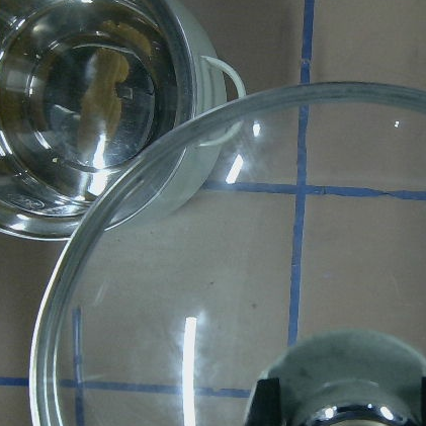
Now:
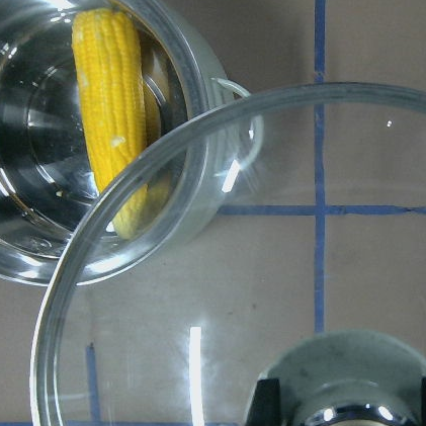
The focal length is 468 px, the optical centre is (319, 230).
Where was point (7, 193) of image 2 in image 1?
[4, 154]
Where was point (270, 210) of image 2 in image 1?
[254, 188]
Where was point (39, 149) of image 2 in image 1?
[39, 116]
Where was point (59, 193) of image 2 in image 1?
[54, 159]
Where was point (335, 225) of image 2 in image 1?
[314, 204]
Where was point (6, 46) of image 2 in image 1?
[14, 18]
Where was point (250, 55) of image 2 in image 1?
[241, 40]
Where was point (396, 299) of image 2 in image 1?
[369, 278]
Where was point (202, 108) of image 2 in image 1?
[189, 80]
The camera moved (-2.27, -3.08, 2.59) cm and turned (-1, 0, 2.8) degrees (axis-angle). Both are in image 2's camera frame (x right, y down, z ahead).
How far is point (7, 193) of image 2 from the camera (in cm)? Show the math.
In image 1: (4, 154)
Lens distortion: small
Corrected for the turn = (4, 154) rotated by (1, 0, -2.8) degrees = (0, 161)
Shift in y = 161 - 193 = -32 px
Pixels from centre = 161 - 230 = -69 px
Depth = (focal length * move down - pixels from centre * move ahead) / shift = (468 * (-3.08) - (-69) * 2.59) / (-32) = (-1441.44 - (-178.71)) / (-32) = -1262.73 / (-32) = 39.5 cm
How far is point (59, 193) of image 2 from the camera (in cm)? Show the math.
In image 1: (54, 159)
Lens distortion: small
Corrected for the turn = (54, 159) rotated by (1, 0, -2.8) degrees = (50, 164)
Shift in y = 164 - 193 = -29 px
Pixels from centre = 164 - 230 = -66 px
Depth = (focal length * move down - pixels from centre * move ahead) / shift = (468 * (-3.08) - (-66) * 2.59) / (-29) = (-1441.44 - (-170.94)) / (-29) = -1270.5 / (-29) = 43.8 cm
